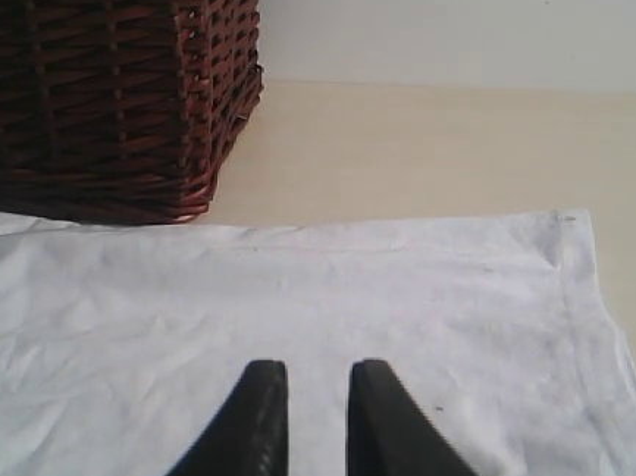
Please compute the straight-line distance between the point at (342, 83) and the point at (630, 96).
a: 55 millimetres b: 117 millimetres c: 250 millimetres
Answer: c
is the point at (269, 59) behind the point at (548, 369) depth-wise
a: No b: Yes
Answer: b
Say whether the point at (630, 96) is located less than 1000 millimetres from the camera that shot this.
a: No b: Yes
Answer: b
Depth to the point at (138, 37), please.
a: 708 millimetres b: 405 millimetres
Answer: b
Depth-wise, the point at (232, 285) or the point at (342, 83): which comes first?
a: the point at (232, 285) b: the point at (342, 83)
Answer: a
